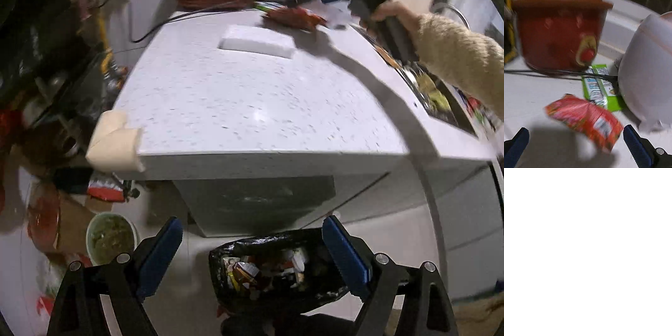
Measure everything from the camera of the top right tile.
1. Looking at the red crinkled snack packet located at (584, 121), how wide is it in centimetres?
5.3 cm
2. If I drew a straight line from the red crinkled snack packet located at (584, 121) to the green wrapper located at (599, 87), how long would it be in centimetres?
9.9 cm
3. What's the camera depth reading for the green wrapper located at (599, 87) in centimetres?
24.9 cm
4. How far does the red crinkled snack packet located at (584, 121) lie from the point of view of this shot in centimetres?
17.5 cm
